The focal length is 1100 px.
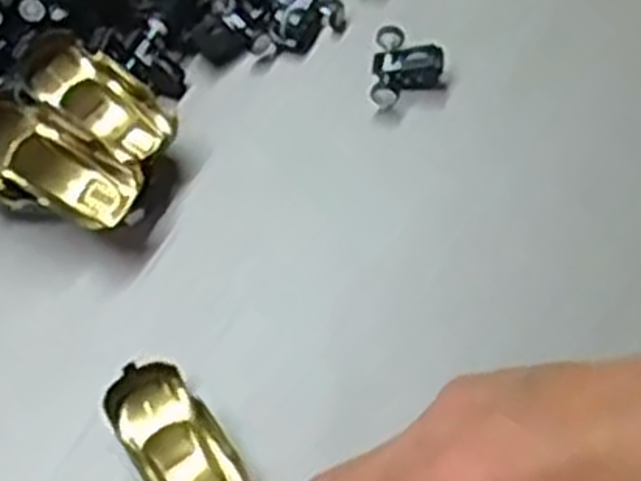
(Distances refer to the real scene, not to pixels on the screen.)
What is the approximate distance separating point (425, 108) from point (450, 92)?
0.013 metres

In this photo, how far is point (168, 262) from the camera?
392 millimetres

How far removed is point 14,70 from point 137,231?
0.081 m

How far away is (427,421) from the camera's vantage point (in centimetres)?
27.2

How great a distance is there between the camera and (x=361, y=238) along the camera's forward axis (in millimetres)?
394

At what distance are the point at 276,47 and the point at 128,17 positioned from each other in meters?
0.061

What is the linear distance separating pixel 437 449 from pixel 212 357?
127 millimetres

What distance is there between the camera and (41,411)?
1.204 ft

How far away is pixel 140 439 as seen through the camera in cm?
35.5

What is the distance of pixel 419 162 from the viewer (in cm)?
41.2

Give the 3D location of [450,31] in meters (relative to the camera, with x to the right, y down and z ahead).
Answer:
(0.052, -0.083, 0.441)

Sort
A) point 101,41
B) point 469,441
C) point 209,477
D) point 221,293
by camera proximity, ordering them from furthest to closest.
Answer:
point 101,41 → point 221,293 → point 209,477 → point 469,441

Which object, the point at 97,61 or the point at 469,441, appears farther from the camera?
the point at 97,61

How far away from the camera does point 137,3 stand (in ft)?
1.421

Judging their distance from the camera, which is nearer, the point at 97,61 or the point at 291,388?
the point at 291,388

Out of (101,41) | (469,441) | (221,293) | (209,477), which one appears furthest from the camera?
(101,41)

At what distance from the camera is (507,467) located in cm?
24.6

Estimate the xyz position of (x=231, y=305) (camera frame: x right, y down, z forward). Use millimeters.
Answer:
(-31, 22, 379)

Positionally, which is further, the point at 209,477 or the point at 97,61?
the point at 97,61

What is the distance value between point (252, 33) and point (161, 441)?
169 millimetres

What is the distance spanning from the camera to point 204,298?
0.382 meters

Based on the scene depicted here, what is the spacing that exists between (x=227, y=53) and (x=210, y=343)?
0.412 feet

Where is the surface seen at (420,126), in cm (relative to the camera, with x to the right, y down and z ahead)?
(3.8, -4.3, 42.0)
